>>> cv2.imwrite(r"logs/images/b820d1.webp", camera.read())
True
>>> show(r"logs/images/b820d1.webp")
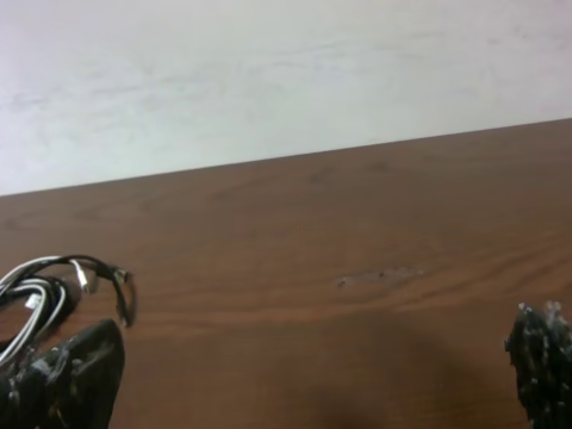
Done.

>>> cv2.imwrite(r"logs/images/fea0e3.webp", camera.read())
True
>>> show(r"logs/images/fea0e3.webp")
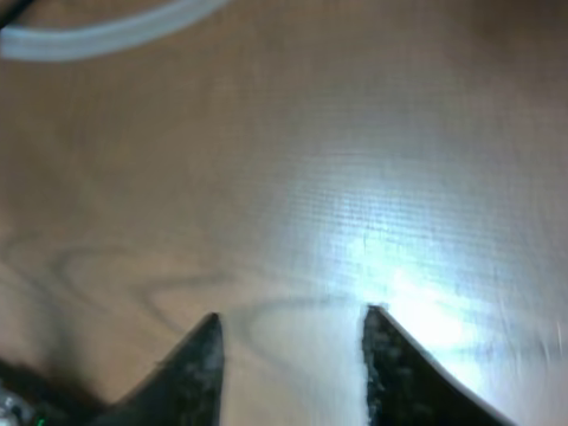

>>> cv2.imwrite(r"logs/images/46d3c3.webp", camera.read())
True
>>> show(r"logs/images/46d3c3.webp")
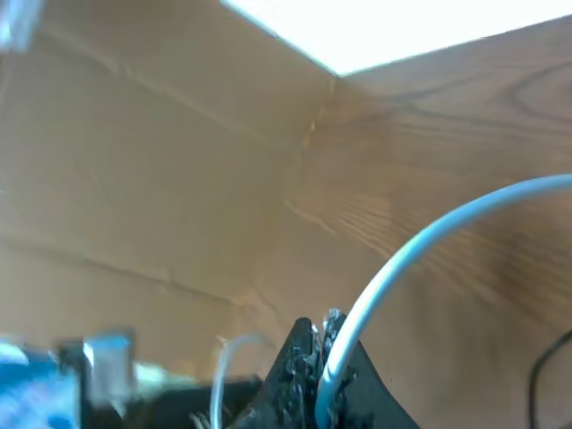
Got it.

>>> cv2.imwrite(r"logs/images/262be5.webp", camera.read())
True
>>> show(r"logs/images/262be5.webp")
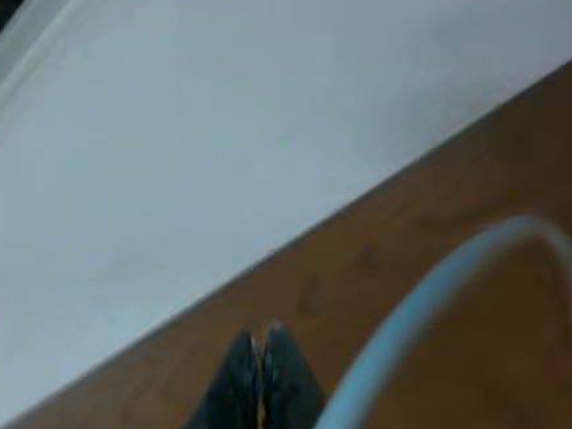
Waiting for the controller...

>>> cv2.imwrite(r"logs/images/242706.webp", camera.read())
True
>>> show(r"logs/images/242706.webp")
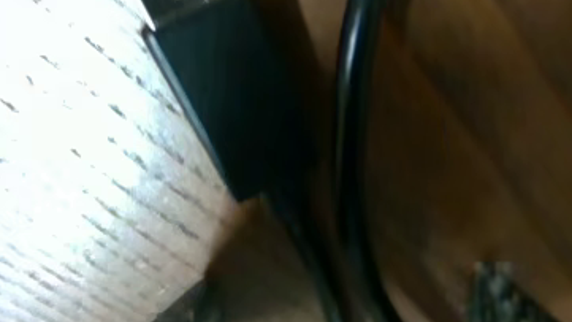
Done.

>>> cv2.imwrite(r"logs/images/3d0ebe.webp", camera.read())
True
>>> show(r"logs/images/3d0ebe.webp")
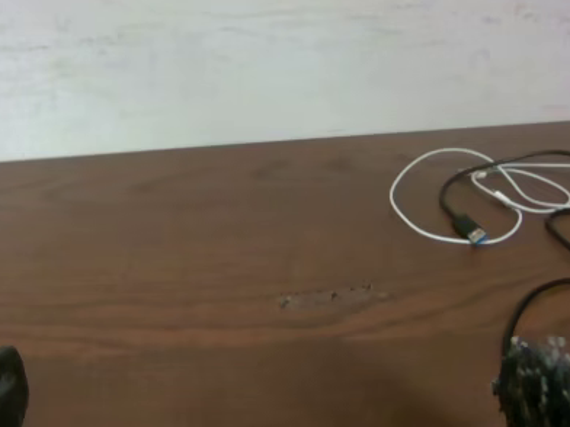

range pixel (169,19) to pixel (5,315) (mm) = 364
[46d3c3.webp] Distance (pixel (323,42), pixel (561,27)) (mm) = 469
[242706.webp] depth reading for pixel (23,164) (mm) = 88
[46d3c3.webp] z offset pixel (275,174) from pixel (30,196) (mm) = 164
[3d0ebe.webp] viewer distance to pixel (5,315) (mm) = 353
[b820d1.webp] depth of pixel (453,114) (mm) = 580
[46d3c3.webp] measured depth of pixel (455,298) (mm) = 427
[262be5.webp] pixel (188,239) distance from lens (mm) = 511
